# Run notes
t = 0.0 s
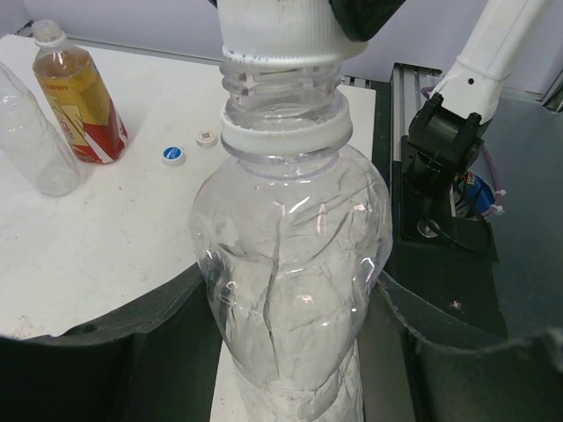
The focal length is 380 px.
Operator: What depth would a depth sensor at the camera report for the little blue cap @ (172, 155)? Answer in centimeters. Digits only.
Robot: 55.2
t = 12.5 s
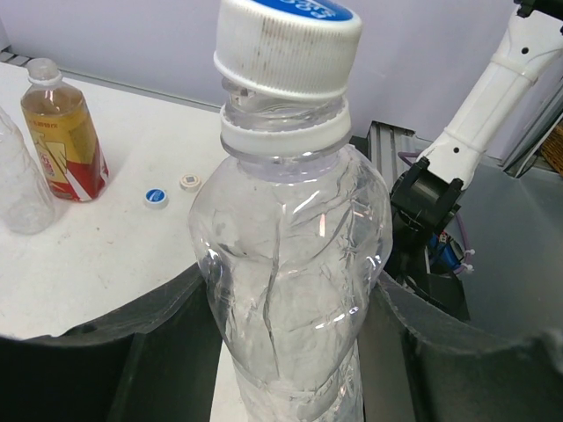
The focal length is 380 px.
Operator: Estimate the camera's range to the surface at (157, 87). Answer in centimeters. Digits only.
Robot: 79.1
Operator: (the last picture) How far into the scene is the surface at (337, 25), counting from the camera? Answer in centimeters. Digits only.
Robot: 6.9
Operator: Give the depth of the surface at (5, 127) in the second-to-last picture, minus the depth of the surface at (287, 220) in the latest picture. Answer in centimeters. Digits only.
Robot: 32.6
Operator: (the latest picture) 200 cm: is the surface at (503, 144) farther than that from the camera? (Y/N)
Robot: N
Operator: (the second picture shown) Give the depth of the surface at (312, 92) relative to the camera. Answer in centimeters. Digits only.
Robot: 7.4
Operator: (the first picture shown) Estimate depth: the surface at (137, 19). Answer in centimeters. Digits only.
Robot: 75.3
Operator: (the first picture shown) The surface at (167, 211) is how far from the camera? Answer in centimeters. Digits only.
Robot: 50.7
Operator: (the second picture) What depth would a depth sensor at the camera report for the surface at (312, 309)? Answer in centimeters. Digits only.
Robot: 9.6
